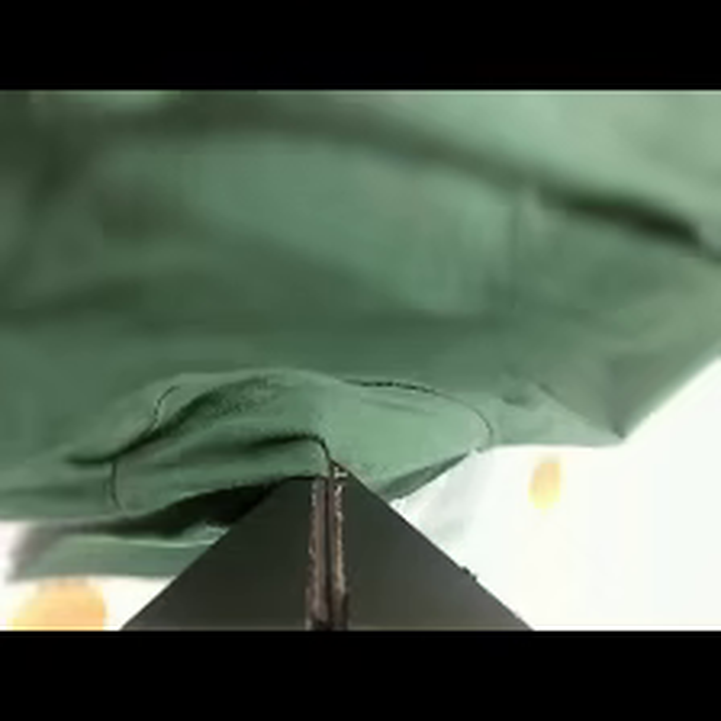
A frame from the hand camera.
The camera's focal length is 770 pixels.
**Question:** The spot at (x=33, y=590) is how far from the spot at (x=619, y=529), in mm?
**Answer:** 417

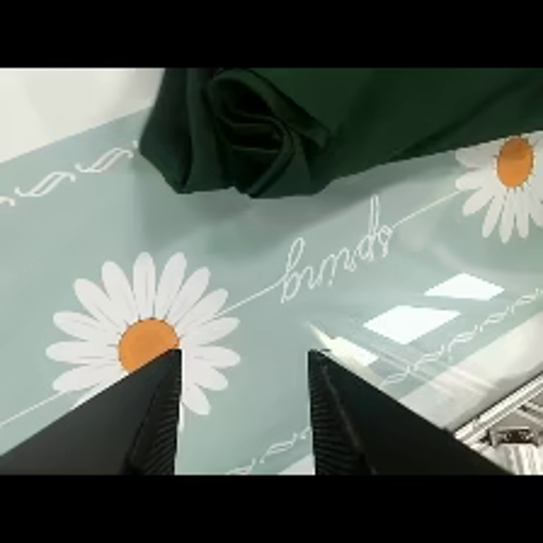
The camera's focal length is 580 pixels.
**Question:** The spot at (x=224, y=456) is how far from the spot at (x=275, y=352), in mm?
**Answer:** 78

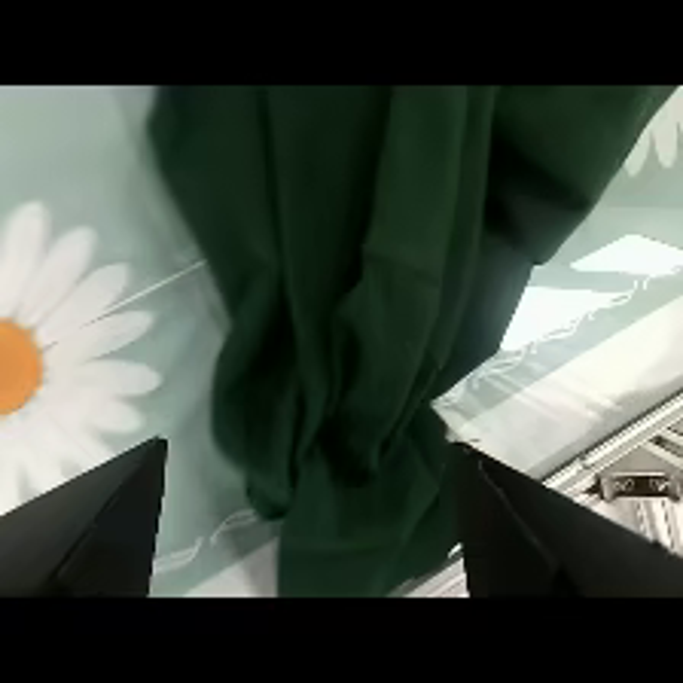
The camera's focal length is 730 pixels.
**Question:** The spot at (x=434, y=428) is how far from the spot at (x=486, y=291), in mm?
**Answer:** 73

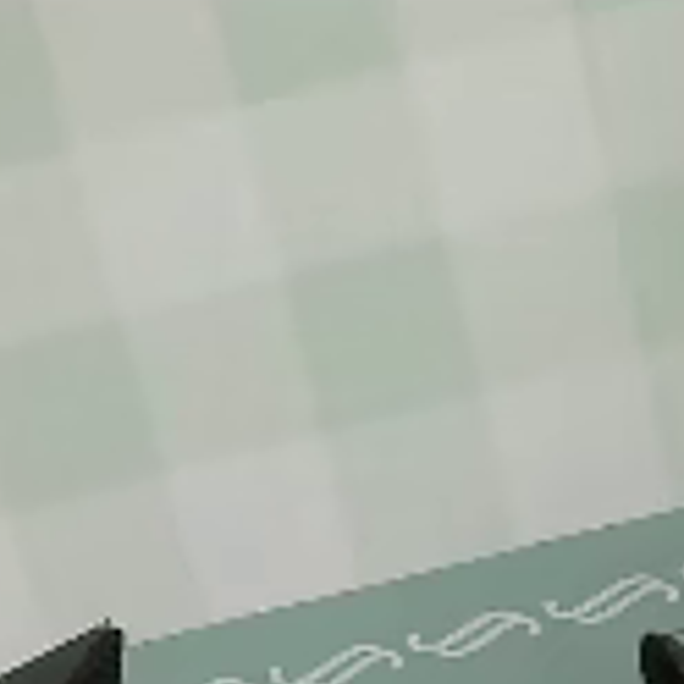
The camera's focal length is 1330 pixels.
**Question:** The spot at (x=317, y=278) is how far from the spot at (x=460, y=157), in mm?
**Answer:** 43

